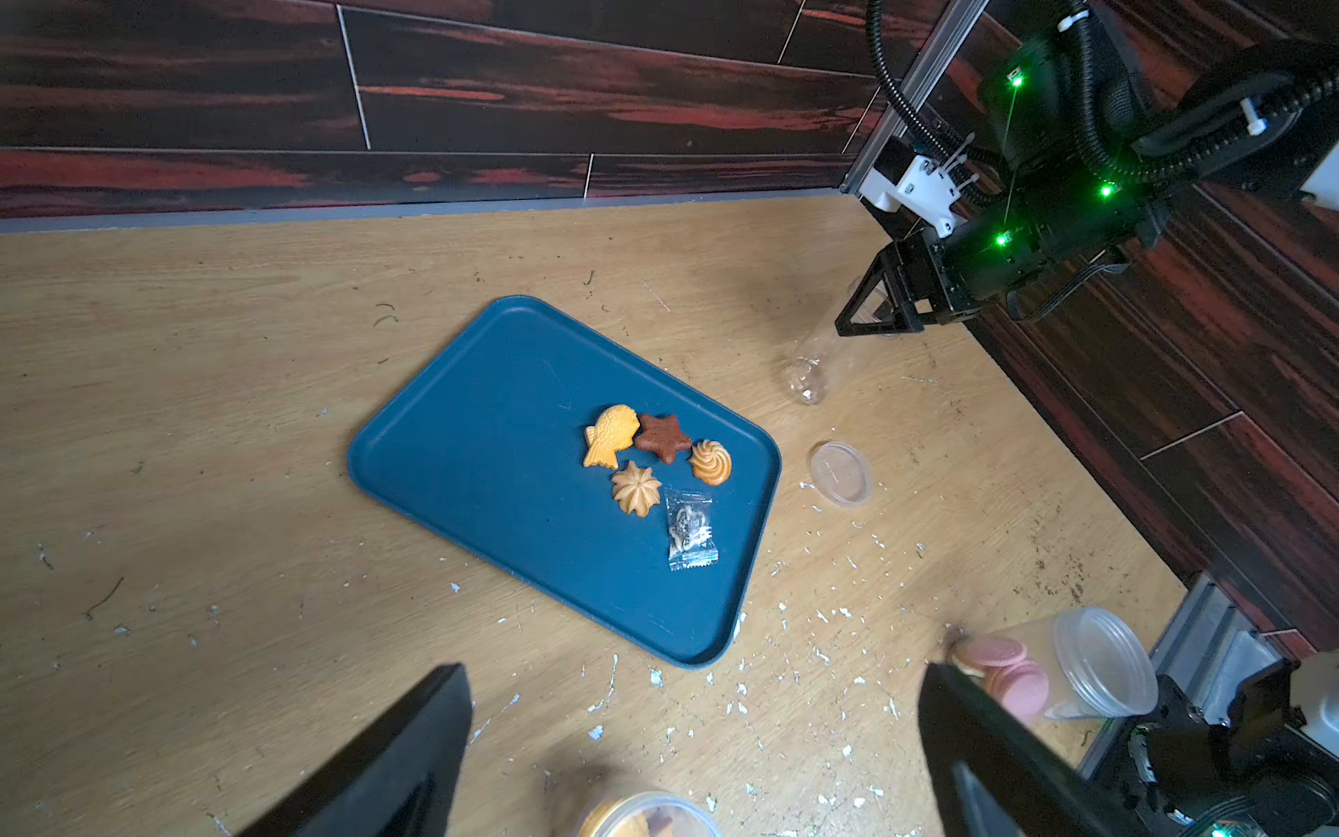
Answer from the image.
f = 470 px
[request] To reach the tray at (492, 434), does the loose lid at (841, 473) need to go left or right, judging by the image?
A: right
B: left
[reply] B: left
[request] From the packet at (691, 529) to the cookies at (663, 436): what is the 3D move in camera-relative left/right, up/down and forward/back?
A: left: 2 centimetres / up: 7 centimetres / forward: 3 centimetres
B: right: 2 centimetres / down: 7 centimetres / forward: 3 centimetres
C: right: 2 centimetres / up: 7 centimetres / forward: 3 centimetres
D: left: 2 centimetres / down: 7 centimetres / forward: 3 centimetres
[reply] A: left: 2 centimetres / up: 7 centimetres / forward: 3 centimetres
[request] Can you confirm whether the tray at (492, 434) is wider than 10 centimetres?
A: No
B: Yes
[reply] B: Yes
